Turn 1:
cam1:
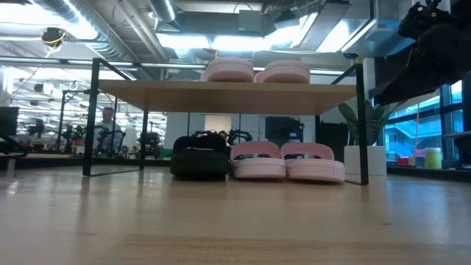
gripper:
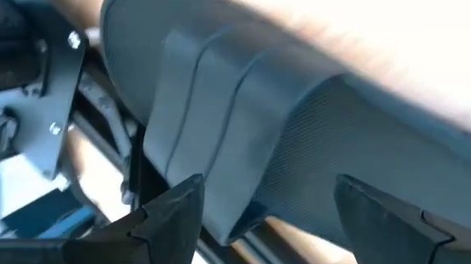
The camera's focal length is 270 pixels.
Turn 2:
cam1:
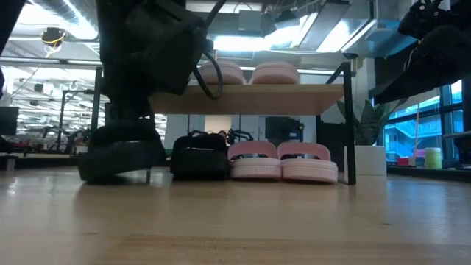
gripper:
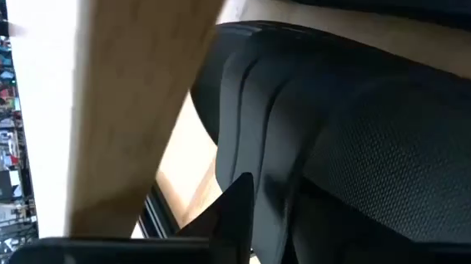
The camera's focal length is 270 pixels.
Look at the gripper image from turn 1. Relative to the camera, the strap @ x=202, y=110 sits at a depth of 12.4 centimeters.
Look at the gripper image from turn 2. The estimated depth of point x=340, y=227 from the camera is 6.3 centimeters.
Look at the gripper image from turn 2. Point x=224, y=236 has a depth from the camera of 5.9 centimeters.
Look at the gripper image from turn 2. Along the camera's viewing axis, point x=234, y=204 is 7.5 centimeters out.
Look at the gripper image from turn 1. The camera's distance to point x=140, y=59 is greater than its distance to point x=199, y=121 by 4.1 centimeters.
